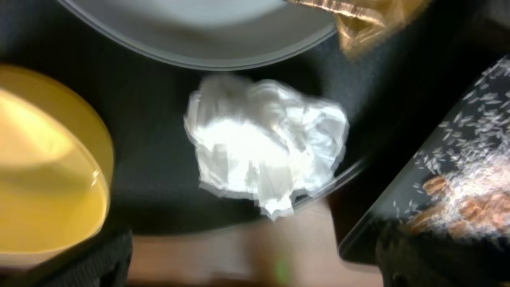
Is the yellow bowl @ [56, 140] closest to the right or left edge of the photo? left
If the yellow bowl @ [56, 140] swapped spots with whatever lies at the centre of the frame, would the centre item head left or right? left
